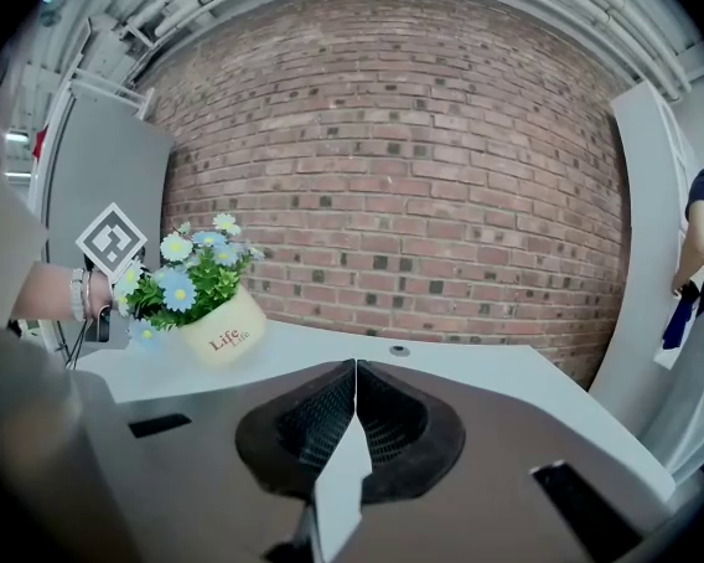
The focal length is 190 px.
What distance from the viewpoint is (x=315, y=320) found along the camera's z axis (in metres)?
0.623

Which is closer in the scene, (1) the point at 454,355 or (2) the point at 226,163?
(1) the point at 454,355

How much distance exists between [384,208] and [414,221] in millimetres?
95

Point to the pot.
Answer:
[224, 331]

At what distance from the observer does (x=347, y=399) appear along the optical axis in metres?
0.097

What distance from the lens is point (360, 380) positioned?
10.1cm

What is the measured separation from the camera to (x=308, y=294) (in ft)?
2.003

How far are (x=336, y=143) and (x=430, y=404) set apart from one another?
2.153 feet

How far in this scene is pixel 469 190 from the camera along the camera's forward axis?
0.466m

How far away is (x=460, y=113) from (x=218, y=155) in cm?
89.5

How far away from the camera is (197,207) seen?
62.8cm

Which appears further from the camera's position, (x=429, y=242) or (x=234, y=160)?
(x=234, y=160)

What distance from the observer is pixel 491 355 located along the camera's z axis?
1.511 ft

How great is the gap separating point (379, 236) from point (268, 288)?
0.420 meters

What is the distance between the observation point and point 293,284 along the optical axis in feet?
2.013

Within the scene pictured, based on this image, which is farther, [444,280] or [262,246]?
[262,246]

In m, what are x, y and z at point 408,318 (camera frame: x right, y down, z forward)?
(0.177, 0.116, 0.569)

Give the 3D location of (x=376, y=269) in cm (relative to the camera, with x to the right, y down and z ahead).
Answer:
(7.3, -3.5, 55.9)
